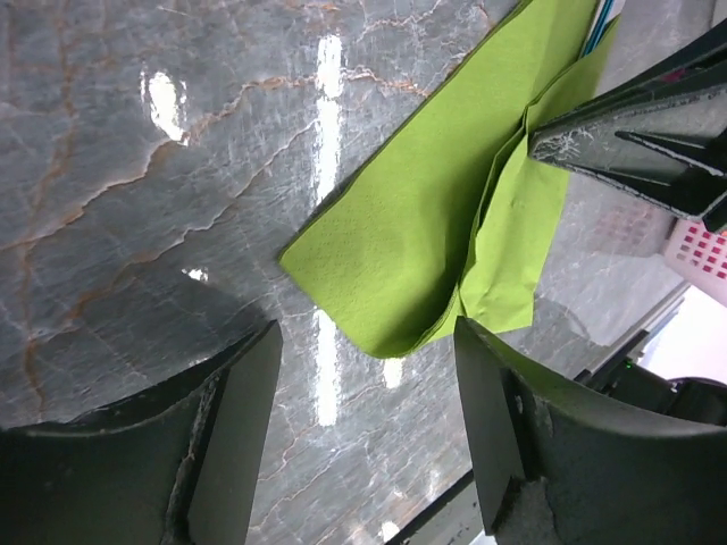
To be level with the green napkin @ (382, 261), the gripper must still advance 3 centimeters.
